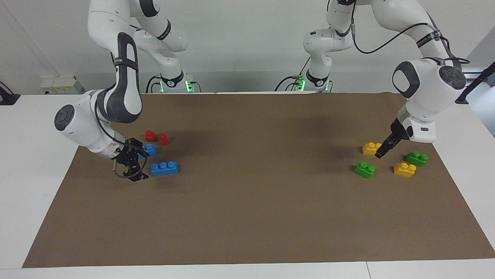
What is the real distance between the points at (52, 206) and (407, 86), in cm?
124.8
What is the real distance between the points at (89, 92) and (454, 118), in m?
1.56
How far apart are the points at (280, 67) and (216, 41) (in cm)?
54.6
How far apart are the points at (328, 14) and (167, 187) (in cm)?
99.6
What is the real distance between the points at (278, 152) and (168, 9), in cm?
117.3
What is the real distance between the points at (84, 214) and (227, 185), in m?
0.53
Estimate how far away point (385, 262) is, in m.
0.79
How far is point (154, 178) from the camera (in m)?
0.95
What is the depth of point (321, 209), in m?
0.90
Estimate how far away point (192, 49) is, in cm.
173.1
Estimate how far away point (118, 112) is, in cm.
63.8
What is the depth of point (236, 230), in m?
0.84
